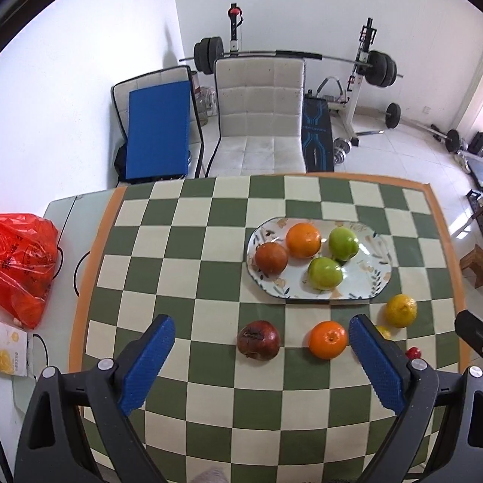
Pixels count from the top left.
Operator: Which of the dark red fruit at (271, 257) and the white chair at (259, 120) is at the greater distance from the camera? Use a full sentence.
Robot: Between the dark red fruit at (271, 257) and the white chair at (259, 120), the object deeper in the scene is the white chair.
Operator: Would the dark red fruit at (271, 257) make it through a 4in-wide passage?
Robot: Yes.
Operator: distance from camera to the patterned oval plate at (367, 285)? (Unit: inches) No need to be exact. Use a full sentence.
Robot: Along the camera's viewing axis, the patterned oval plate at (367, 285) is 15in out.
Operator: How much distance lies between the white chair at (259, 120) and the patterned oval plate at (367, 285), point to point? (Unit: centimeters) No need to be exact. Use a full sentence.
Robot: The white chair at (259, 120) and the patterned oval plate at (367, 285) sit about 92cm from each other.
